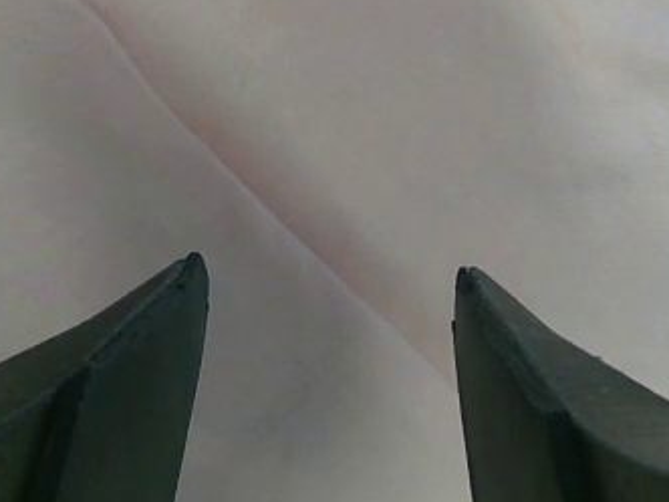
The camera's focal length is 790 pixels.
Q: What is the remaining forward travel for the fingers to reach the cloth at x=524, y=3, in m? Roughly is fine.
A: That'd be 0.09 m.
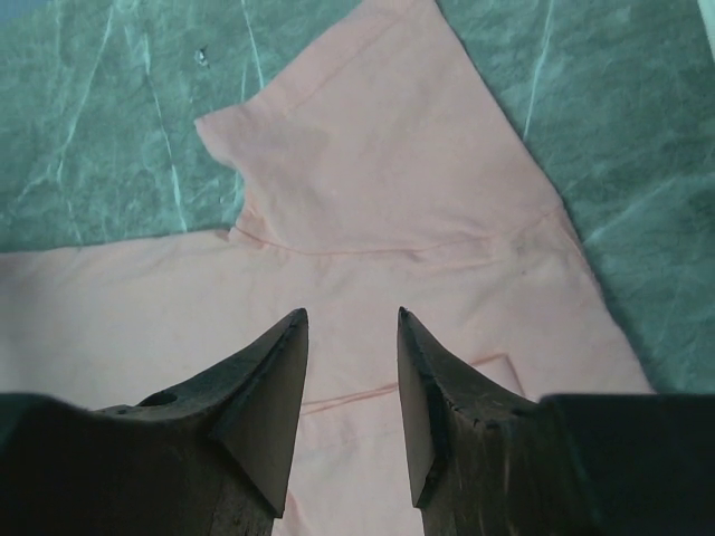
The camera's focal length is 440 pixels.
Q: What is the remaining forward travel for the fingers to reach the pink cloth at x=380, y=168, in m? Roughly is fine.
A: That'd be 0.15 m.
